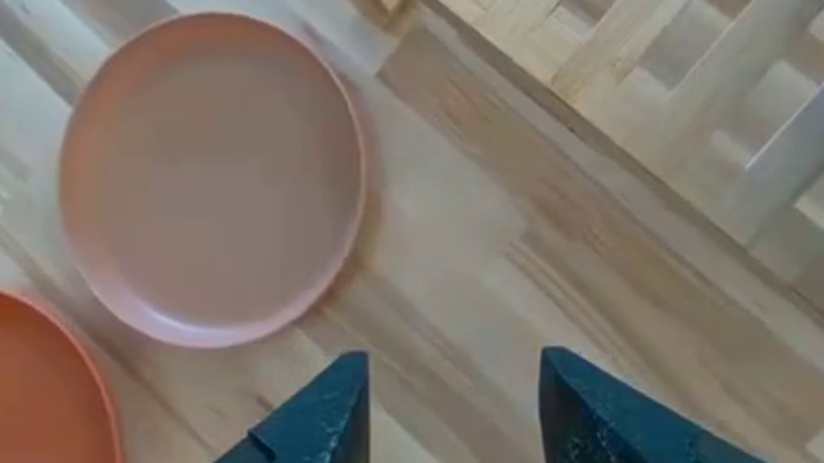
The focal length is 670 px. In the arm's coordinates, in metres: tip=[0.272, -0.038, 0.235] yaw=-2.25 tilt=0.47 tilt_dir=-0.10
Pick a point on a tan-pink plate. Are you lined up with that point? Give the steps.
Tan-pink plate: pixel (213, 173)
Going straight down, the gripper lands at: (539, 314)
Offset right in the image ~ -0.184 m
Offset up in the image ~ 0.079 m
Image right, in the arm's axes = (cos(yaw), sin(yaw)) = (cos(-2.25), sin(-2.25)) = (-0.628, -0.778)
Image up, in the arm's axes = (-sin(yaw), cos(yaw)) = (0.778, -0.628)
Move = offset right * image right + offset up * image up = -0.184 * (-0.628, -0.778) + 0.079 * (0.778, -0.628) = (0.177, 0.094) m
Target = tip + move = (0.272, -0.038) + (0.177, 0.094) = (0.449, 0.056) m
Distance to move = sqrt(0.177**2 + 0.094**2) = 0.200 m
Lined up (within 0.02 m)? 0.200 >= 0.02, so no
